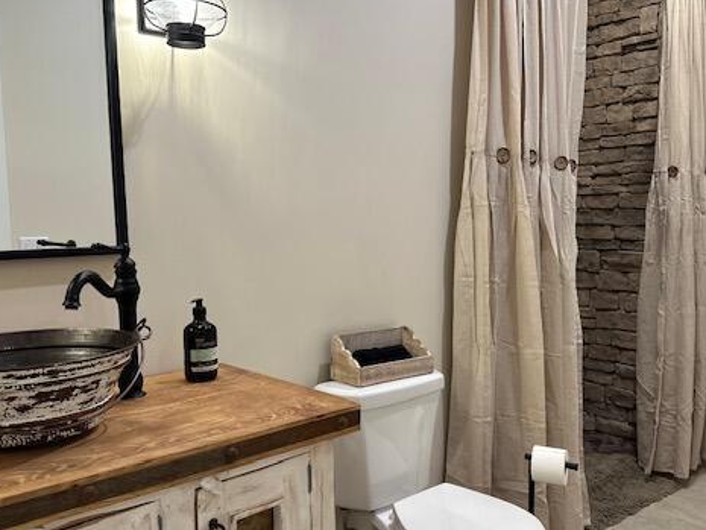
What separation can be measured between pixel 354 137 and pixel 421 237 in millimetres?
425

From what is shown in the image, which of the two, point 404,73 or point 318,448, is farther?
point 404,73

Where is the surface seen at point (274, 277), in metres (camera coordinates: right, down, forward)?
(-0.22, 0.03, 1.95)

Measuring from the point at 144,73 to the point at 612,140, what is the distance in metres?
2.57

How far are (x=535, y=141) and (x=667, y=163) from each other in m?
1.07

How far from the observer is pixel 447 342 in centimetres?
244

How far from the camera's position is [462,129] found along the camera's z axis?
2425 millimetres

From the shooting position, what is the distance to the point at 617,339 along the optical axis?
353 centimetres

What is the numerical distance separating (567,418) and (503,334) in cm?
38

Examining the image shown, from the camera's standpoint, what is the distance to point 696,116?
3.14 meters

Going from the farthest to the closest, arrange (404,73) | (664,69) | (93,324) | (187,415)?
1. (664,69)
2. (404,73)
3. (93,324)
4. (187,415)

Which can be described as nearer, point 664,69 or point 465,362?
point 465,362

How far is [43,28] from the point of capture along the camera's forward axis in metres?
1.53

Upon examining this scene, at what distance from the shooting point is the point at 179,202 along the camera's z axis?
1.76 metres

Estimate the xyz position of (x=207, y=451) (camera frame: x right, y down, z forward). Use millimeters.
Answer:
(-248, 319, 1207)

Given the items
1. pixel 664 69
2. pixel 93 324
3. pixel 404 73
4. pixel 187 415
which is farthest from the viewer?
pixel 664 69

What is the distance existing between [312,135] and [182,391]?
83 cm

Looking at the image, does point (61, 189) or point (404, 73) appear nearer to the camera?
point (61, 189)

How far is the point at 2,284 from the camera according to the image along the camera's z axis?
4.96 feet

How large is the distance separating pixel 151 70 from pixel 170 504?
1.01 metres

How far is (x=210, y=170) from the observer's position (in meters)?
1.81

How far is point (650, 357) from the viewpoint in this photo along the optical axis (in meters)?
3.26

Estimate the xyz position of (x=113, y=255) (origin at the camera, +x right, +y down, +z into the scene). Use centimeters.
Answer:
(-55, -2, 165)
